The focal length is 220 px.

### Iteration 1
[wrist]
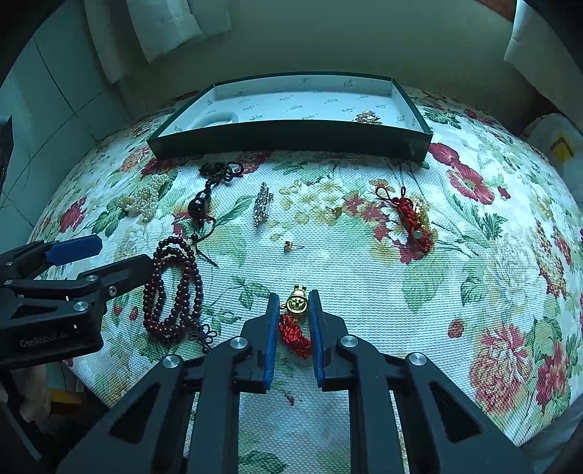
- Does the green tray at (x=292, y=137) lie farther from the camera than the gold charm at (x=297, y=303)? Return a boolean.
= True

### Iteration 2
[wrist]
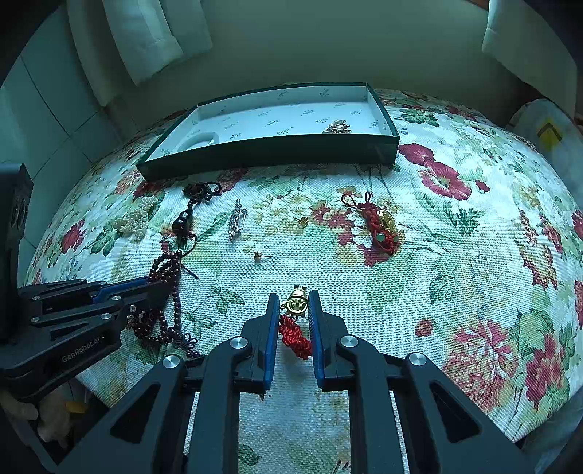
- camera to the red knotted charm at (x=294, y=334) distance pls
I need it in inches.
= 4.3
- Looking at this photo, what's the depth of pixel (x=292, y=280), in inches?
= 6.0
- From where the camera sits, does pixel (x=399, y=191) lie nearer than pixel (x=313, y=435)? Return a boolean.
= False
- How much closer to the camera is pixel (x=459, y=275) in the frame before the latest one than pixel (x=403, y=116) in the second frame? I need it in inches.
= 6.0
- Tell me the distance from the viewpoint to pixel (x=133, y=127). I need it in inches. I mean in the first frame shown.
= 14.8
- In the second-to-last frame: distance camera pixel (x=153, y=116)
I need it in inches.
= 16.5
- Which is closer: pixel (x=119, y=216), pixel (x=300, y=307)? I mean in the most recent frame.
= pixel (x=300, y=307)
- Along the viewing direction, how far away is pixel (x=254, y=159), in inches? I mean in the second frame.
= 9.0
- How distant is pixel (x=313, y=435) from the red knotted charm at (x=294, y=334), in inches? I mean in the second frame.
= 2.6
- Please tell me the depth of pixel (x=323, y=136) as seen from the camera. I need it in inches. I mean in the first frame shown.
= 7.7
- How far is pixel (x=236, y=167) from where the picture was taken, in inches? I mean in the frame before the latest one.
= 8.3
